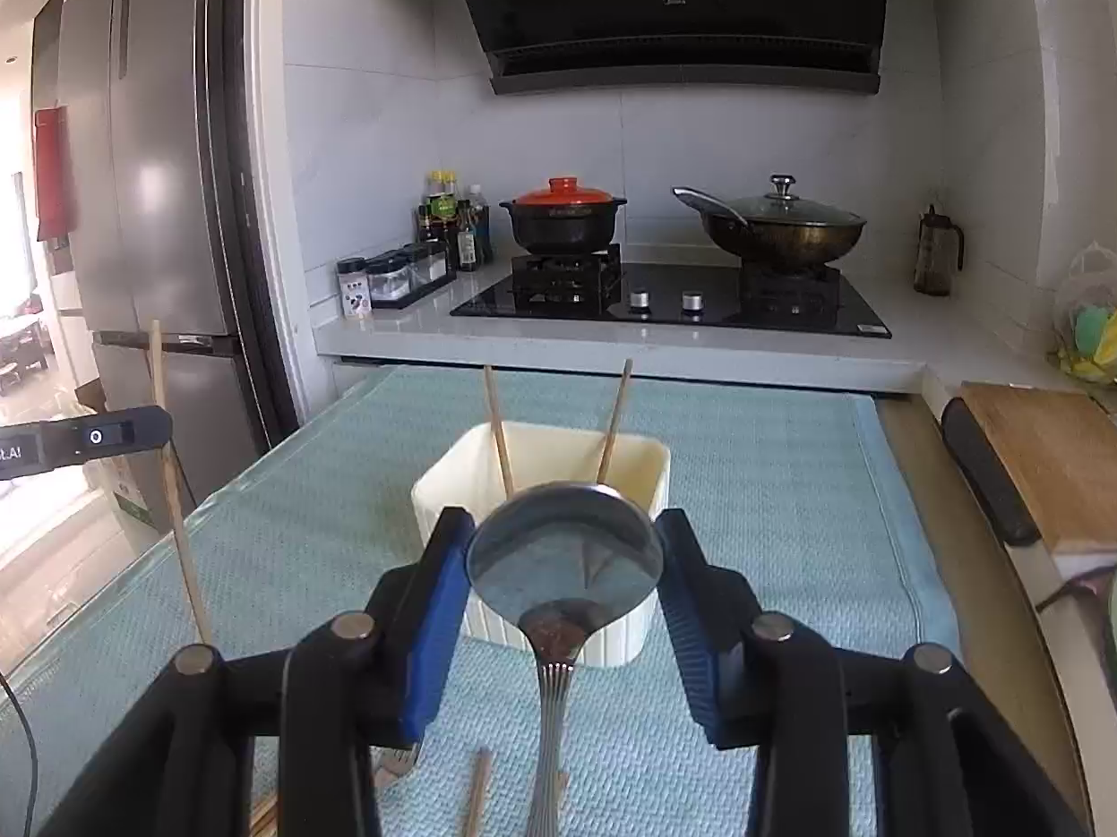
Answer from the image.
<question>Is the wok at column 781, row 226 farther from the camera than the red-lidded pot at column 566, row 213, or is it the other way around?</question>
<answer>red-lidded pot</answer>
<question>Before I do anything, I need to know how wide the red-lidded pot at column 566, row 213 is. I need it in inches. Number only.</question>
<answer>8.0</answer>
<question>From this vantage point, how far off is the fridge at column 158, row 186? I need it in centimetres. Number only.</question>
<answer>88.7</answer>
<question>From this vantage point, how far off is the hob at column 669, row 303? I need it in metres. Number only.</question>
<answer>0.957</answer>
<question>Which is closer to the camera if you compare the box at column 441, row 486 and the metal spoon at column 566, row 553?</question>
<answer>metal spoon</answer>
